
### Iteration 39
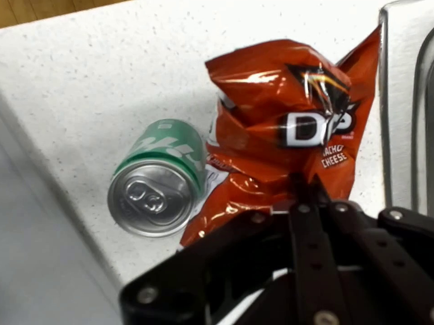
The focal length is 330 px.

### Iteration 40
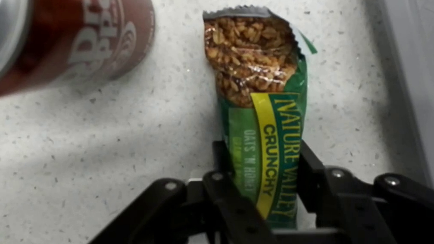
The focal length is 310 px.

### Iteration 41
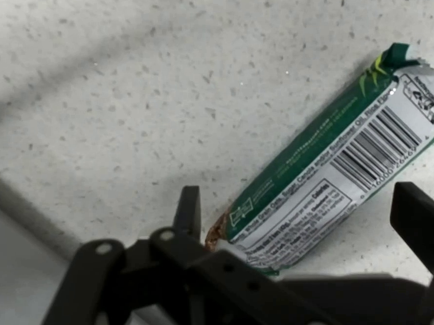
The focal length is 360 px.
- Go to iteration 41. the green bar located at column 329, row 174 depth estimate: 5.9 inches
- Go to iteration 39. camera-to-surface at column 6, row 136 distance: 10.7 inches
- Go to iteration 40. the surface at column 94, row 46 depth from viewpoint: 3.9 inches
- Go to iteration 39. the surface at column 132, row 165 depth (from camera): 7.7 inches
